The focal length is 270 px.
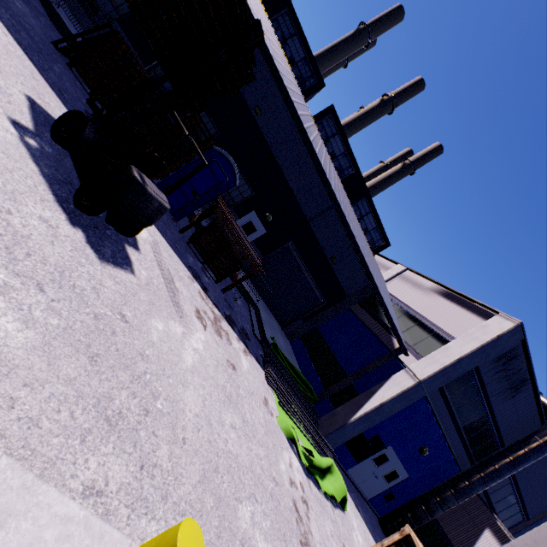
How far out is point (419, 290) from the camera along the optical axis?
1706 cm

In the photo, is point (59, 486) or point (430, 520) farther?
point (430, 520)

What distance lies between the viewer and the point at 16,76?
5234 mm

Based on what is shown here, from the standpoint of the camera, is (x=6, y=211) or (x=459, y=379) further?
(x=459, y=379)

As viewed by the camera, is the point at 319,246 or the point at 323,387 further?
the point at 319,246

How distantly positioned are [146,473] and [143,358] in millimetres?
1499

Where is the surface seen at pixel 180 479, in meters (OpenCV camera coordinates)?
(-1.15, 2.56, 3.40)

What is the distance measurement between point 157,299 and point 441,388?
13229 millimetres

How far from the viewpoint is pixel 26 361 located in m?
2.49

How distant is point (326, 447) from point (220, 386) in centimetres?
788

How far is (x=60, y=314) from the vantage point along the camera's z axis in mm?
3115

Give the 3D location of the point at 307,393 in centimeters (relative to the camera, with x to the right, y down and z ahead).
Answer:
(157, 558, 1270)

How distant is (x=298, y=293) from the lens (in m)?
18.3

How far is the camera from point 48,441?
2289mm

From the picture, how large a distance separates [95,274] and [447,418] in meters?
16.1

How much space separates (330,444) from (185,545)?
13095 mm

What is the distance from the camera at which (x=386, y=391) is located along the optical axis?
40.6 ft

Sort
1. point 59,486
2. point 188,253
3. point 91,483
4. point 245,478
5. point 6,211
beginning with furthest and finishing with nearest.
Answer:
point 188,253 → point 245,478 → point 6,211 → point 91,483 → point 59,486

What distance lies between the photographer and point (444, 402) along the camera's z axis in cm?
1293

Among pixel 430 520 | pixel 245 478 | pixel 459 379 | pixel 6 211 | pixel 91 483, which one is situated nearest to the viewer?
pixel 91 483

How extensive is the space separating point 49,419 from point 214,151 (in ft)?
29.7

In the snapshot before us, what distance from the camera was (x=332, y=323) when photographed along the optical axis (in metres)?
18.7

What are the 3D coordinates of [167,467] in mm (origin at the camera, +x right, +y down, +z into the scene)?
(-1287, 2342, 3309)
